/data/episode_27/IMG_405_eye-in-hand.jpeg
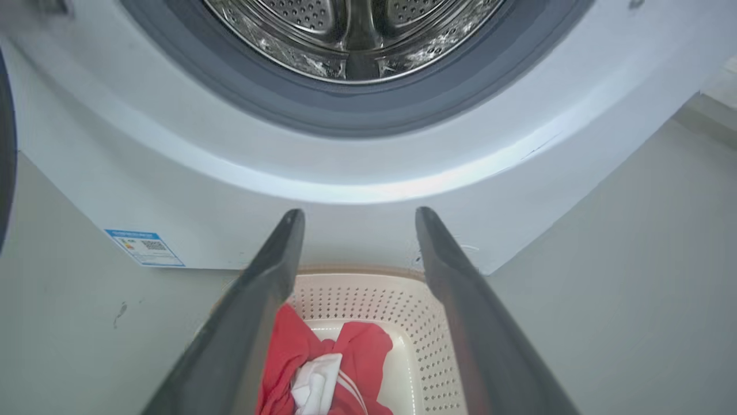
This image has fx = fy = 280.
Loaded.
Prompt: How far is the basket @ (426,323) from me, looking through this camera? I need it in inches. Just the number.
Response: 15.9

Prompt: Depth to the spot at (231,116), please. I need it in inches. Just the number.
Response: 10.4

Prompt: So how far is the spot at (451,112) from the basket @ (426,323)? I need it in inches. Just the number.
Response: 11.5

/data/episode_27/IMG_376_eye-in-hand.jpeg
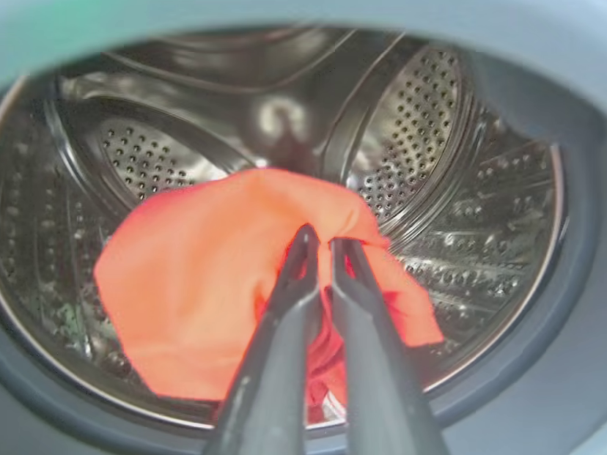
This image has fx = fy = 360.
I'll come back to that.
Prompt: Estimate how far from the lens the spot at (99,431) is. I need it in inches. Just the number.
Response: 9.3

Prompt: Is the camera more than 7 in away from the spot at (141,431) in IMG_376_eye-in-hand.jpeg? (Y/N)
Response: Y

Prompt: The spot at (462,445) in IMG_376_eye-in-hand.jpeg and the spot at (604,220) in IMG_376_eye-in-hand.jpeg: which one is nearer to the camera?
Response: spot at (604,220) in IMG_376_eye-in-hand.jpeg

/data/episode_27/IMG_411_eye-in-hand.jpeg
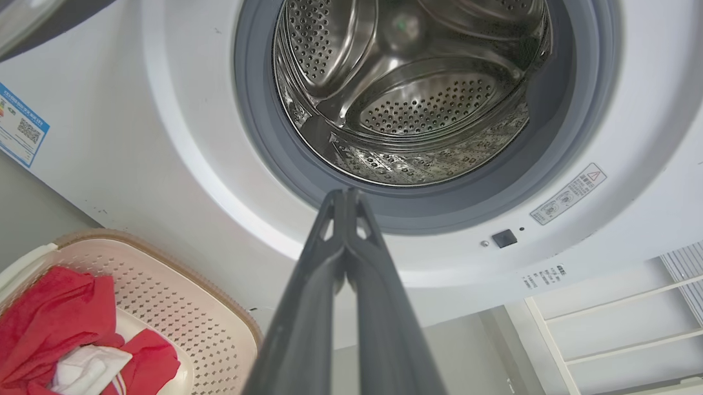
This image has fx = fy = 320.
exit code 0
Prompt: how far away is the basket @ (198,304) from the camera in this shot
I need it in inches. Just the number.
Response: 17.3

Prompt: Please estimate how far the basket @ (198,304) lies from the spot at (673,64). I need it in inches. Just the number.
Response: 22.4

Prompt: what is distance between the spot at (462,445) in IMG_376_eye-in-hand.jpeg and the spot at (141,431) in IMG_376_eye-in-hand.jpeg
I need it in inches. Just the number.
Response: 8.7

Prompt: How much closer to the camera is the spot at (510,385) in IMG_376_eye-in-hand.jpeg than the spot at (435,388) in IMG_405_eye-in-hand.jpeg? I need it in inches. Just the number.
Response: 5.4

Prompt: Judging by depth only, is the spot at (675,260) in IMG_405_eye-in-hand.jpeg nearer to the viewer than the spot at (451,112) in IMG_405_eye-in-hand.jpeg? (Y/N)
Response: N

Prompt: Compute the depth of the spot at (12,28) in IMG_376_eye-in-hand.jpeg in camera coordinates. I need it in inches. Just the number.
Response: 2.7

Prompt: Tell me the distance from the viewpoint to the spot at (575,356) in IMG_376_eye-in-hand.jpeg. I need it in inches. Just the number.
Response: 7.7

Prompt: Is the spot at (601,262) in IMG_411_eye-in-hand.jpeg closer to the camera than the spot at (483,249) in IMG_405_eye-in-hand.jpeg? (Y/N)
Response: Y

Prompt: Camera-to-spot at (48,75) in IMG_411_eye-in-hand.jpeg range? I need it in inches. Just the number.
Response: 12.6

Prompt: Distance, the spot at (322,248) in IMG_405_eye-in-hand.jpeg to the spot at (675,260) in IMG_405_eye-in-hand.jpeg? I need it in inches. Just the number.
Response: 32.7

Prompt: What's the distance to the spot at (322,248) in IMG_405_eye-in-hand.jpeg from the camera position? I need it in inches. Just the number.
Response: 16.4

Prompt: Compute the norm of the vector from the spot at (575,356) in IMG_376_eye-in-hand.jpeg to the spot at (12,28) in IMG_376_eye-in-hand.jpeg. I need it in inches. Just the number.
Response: 10.6

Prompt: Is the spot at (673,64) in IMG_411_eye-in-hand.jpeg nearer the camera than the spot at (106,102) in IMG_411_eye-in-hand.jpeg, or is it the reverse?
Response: spot at (673,64) in IMG_411_eye-in-hand.jpeg

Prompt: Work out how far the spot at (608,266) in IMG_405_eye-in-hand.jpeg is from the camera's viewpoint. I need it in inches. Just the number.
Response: 24.0

